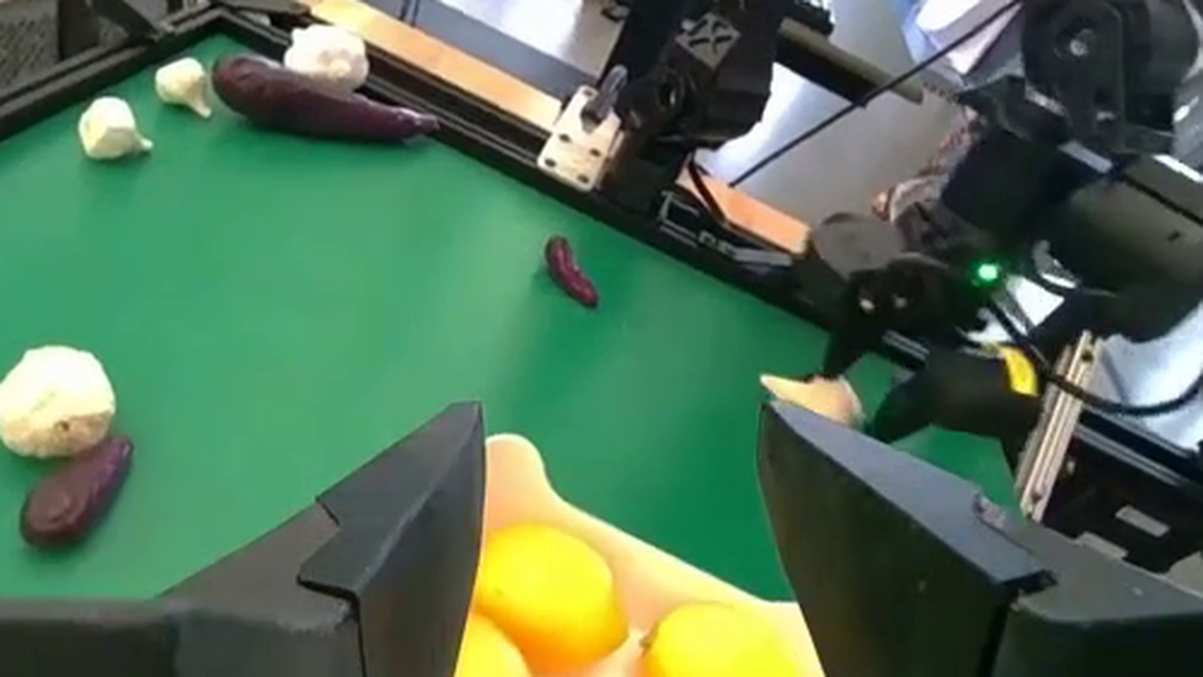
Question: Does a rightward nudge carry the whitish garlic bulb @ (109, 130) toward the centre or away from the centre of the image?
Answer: Toward the centre

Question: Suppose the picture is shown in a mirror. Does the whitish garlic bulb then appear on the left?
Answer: No

